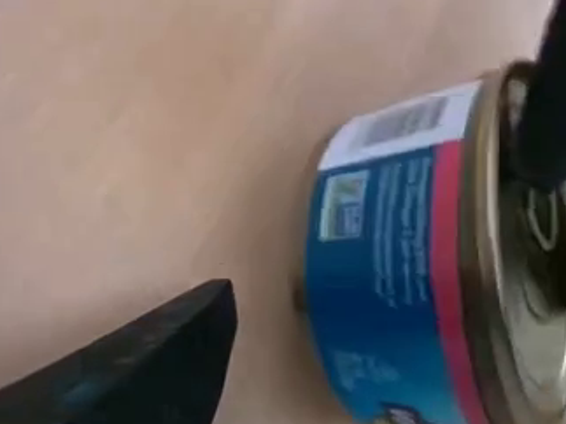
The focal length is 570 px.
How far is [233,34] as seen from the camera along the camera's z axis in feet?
0.483

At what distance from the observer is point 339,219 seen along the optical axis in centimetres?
12.6

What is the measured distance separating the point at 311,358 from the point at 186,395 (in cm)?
5.9

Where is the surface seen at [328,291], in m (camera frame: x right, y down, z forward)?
(0.010, 0.017, 0.125)

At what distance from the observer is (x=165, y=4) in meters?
0.137

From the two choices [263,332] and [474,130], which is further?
[263,332]

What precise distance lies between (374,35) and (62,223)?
0.112m

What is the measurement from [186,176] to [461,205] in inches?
2.44

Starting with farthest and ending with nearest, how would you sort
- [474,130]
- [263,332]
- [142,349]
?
[263,332]
[474,130]
[142,349]

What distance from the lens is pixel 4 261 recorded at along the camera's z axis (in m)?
0.108

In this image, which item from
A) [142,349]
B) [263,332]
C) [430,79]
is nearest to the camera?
[142,349]

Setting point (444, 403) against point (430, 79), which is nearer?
point (444, 403)

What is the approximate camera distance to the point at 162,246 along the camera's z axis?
0.126m

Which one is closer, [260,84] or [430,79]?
[260,84]

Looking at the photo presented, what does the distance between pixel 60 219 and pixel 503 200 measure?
0.286ft

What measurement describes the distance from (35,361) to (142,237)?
3.1cm

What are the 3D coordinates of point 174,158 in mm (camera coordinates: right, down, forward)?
(-24, -12, 132)

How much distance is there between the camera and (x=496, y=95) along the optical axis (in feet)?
0.388

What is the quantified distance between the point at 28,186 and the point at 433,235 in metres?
0.077

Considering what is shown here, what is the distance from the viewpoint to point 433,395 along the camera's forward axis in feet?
0.369

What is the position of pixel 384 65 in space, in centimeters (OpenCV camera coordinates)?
(3.3, -4.7, 18.0)

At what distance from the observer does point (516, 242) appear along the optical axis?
115 mm

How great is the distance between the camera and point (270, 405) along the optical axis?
0.441 ft
